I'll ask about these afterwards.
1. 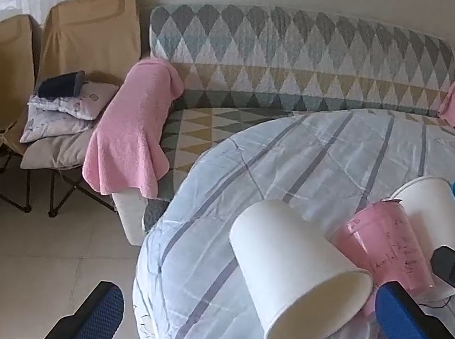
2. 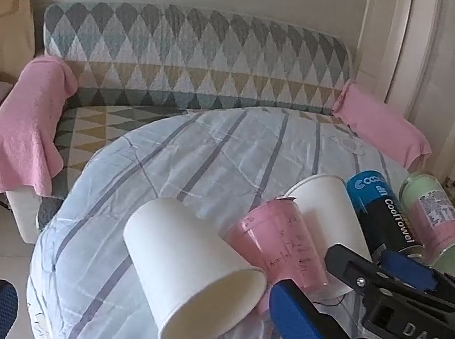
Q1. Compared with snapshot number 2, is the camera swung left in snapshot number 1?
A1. yes

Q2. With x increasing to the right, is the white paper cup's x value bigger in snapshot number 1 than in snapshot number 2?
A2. yes

